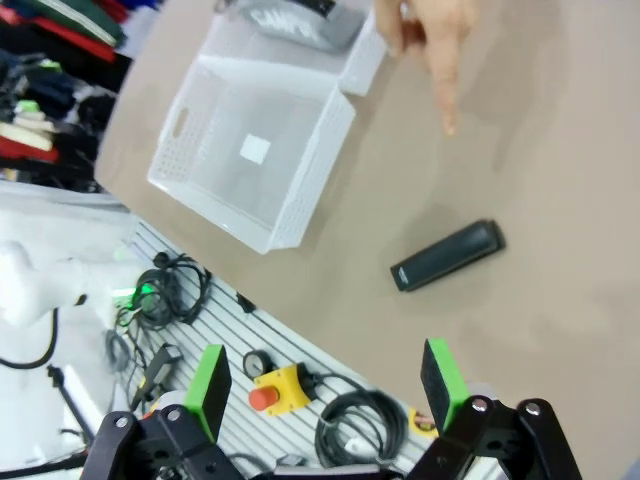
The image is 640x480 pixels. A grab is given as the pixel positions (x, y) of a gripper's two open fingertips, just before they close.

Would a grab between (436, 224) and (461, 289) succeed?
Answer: Yes

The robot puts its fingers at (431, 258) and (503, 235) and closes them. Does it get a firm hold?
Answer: No

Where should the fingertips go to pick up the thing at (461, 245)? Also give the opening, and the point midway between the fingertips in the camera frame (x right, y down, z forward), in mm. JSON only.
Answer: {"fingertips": [[435, 235], [455, 281]], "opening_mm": 51, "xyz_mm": [126, 11, 352]}

